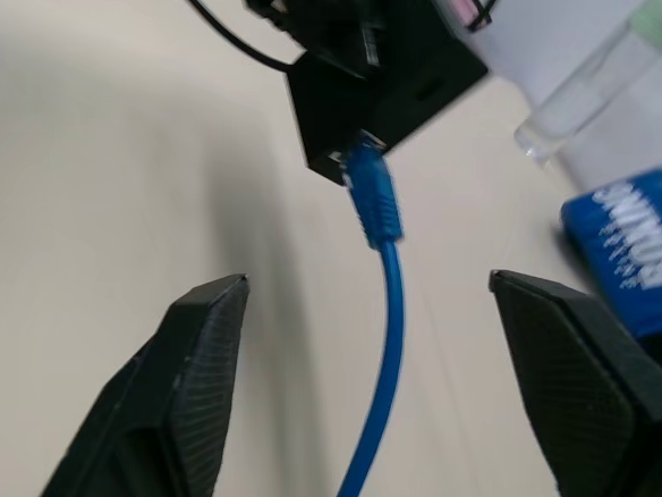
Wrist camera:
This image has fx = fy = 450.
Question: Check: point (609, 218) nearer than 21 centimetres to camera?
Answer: no

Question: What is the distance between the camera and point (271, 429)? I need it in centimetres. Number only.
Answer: 23.1

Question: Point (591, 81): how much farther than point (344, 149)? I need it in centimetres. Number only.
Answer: 41.1

